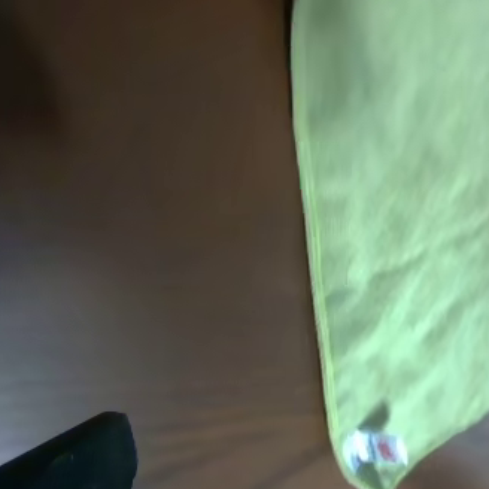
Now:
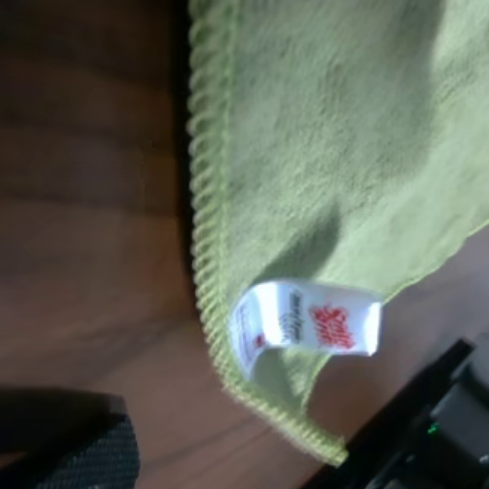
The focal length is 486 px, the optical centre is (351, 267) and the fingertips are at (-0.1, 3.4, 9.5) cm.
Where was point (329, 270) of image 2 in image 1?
[390, 427]
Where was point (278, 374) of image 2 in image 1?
[373, 476]
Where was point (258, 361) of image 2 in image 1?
[357, 469]
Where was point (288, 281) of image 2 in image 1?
[367, 433]
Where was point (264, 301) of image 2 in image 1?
[357, 440]
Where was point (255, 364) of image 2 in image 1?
[355, 469]
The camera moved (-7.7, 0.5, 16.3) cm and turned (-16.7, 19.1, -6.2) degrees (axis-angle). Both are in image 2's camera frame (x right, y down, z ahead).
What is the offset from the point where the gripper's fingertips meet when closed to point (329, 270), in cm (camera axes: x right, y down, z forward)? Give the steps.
Same point in image 1: (390, 427)
Lens distortion: small
Without the rotation = (390, 427) rotated by (16.7, -19.1, 6.2) degrees = (217, 276)
Shift in x = 217 - 329 = -112 px
Pixels from centre = 217 - 351 = -134 px
Depth = (focal length * move right - pixels from centre * move ahead) / shift = (486 * (-7.7) - (-134) * 16.3) / (-112) = (-3742.2 - (-2184.2)) / (-112) = -1558 / (-112) = 13.9 cm
Right of the camera = (x - centre x) * depth / focal length = (329 - 351) * 13.9 / 486 = -0.6 cm
Down from the camera = (y - centre y) * depth / focal length = (270 - 267) * 13.9 / 486 = 0.1 cm
From the fingertips = (right, down, depth) - fingertips = (-0.6, 0.1, 13.9) - (-0.1, 3.4, 9.5) = (-0.5, -3.3, 4.4) cm
Between the fingers? no
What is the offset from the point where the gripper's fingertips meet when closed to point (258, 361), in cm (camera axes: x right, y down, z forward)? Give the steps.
Same point in image 1: (357, 469)
Lens distortion: small
Without the rotation = (357, 469) rotated by (16.7, -19.1, 6.2) degrees = (180, 314)
Shift in x = 180 - 258 = -78 px
Pixels from centre = 180 - 351 = -171 px
Depth = (focal length * move right - pixels from centre * move ahead) / shift = (486 * (-7.7) - (-171) * 16.3) / (-78) = (-3742.2 - (-2787.3)) / (-78) = -954.9 / (-78) = 12.2 cm
Right of the camera = (x - centre x) * depth / focal length = (258 - 351) * 12.2 / 486 = -2.3 cm
Down from the camera = (y - centre y) * depth / focal length = (361 - 267) * 12.2 / 486 = 2.4 cm
From the fingertips = (right, down, depth) - fingertips = (-2.3, 2.4, 12.2) - (-0.1, 3.4, 9.5) = (-2.2, -1.0, 2.7) cm
Between the fingers? no
